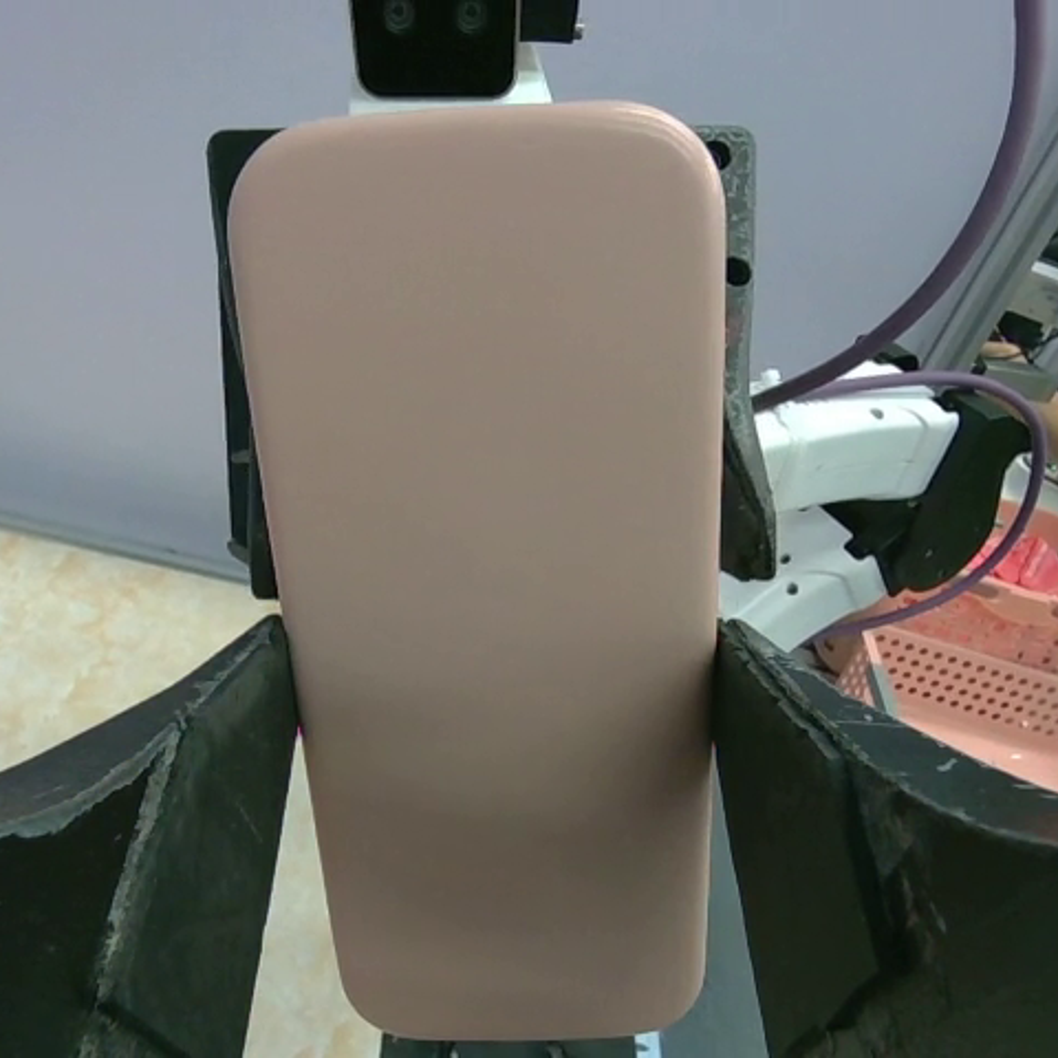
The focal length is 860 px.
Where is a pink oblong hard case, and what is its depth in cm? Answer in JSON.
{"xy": [483, 292], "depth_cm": 11.7}
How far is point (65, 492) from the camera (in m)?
0.80
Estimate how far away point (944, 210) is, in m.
0.66
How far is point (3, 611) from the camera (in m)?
0.66
